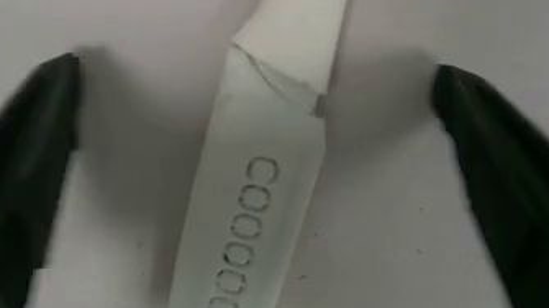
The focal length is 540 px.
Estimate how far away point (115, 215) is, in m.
0.156
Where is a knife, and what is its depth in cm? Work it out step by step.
Location: (264, 140)
Edge pixels: (224, 76), (318, 100)
Apparent size = √((318 − 224)² + (100 − 76)²) = 97 px
True size ≈ 2.5 cm
Distance from the camera = focal length × true size / apparent size = 540 × 2.5 / 97 = 13.9 cm
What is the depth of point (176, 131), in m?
0.152
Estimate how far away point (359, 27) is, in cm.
14.0
